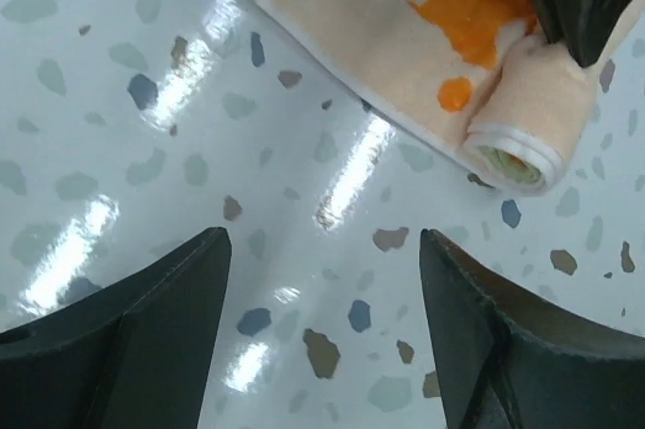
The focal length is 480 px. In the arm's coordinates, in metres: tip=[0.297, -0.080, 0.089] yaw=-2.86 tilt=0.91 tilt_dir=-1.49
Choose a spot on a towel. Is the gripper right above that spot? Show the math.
Towel: at (453, 63)
Where the gripper would land: (286, 218)
Error right in the image ≈ 0.085 m
Error up in the image ≈ 0.077 m
Image right, in the arm's axes = (cos(yaw), sin(yaw)) = (cos(-2.86), sin(-2.86)) = (-0.961, -0.278)
Image up, in the arm's axes = (-sin(yaw), cos(yaw)) = (0.278, -0.961)
Move = error right × image right + error up × image up = 0.085 × (-0.961, -0.278) + 0.077 × (0.278, -0.961) = (-0.060, -0.098) m
New position = tip + move = (0.297, -0.080) + (-0.060, -0.098) = (0.237, -0.178) m
Length of the move = √((-0.060)² + (-0.098)²) = 0.115 m
Lined up (within 0.02 m)? 0.115 ≥ 0.02, so no
